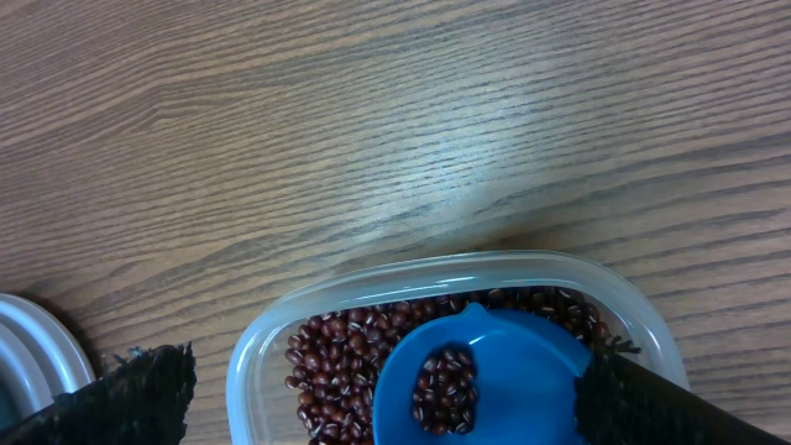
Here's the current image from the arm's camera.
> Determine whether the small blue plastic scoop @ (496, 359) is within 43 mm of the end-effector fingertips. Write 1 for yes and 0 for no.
0
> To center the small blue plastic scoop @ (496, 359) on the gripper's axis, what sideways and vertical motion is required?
right: 45 mm / down: 56 mm
